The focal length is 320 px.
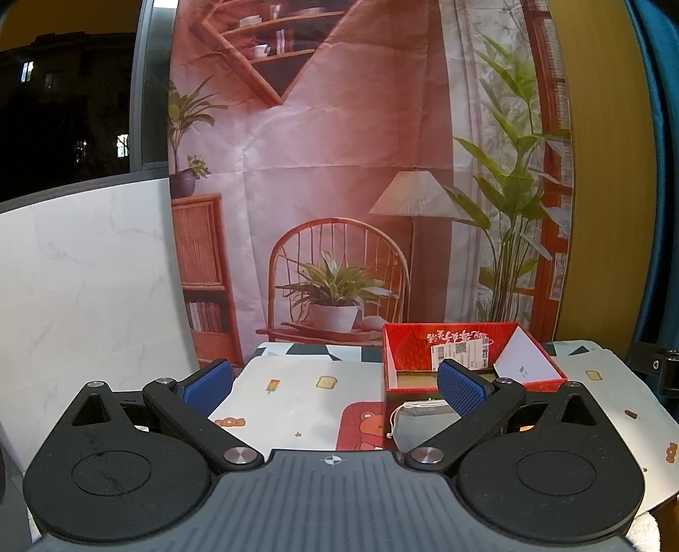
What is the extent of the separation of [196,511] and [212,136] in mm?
1000

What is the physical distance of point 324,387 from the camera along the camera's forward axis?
0.644 meters

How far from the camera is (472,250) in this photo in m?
0.813

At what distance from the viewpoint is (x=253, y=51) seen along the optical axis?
729mm

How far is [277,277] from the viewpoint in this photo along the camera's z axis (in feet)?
3.049

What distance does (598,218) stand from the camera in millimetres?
669

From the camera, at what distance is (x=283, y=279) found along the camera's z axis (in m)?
0.927

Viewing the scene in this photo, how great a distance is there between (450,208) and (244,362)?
0.826 meters

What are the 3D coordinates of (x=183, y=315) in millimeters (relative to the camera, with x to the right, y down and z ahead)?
(-629, 113, 1204)

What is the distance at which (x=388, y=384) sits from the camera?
444 mm

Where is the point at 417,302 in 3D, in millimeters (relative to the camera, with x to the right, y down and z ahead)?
(238, 42, 887)

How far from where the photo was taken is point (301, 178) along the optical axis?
0.830m

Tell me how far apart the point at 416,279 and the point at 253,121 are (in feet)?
2.146

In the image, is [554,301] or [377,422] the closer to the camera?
[377,422]

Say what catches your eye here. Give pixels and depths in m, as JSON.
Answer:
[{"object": "patterned table", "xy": [296, 382], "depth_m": 0.663}, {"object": "printed backdrop", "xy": [339, 170], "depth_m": 0.806}]

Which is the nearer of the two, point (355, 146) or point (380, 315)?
point (355, 146)

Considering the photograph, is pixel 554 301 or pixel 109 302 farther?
pixel 109 302

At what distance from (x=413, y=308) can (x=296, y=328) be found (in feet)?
1.187
